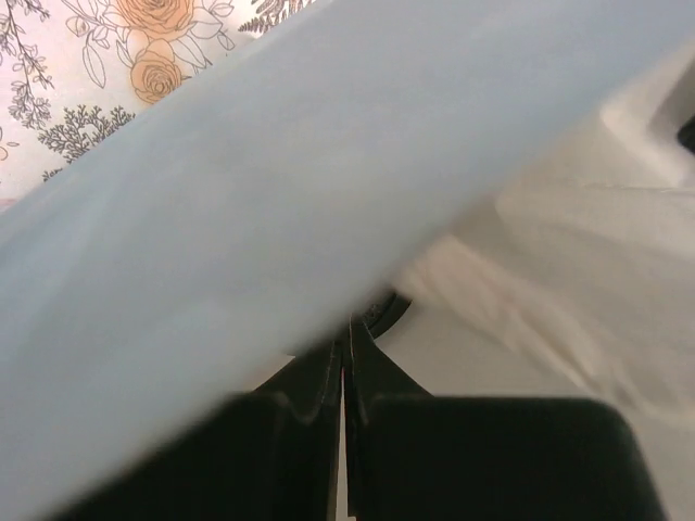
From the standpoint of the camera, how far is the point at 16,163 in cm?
22.7

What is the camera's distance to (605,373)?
273mm

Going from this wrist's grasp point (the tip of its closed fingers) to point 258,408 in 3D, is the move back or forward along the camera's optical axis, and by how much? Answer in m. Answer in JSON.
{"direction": "back", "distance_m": 0.116}

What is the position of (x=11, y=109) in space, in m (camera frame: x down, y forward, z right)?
(-0.080, 0.217, -0.173)

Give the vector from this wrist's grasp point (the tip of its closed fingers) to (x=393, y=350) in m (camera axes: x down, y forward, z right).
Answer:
(0.042, 0.160, 0.035)

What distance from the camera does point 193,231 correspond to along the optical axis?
0.785 feet

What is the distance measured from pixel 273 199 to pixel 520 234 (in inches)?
6.36

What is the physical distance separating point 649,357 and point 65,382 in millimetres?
341

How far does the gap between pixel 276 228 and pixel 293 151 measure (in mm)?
46

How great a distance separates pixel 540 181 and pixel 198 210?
21.8cm

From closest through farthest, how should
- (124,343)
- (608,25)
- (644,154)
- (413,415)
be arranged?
(413,415) < (124,343) < (608,25) < (644,154)

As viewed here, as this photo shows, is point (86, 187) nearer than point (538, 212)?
Yes

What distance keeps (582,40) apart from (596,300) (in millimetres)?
160

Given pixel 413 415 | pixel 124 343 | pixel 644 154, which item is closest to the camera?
pixel 413 415

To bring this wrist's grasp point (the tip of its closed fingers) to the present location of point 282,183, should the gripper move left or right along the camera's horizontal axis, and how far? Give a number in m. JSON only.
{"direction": "left", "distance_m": 0.036}

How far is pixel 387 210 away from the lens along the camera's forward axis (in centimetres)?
24.5

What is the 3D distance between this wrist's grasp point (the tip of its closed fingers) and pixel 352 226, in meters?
0.103

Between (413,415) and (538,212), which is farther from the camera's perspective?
(538,212)

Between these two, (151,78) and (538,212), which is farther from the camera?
(538,212)

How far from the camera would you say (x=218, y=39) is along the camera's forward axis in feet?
0.788

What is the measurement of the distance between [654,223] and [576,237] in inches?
1.90

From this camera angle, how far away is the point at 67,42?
8.48 inches

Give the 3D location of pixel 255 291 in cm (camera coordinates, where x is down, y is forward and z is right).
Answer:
(1.4, 23.5, -5.1)

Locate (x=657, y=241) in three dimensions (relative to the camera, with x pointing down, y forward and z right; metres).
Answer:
(-0.015, 0.266, 0.196)

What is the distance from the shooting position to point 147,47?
0.751 feet

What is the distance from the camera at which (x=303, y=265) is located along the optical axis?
0.786 ft

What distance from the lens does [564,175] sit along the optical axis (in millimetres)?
281
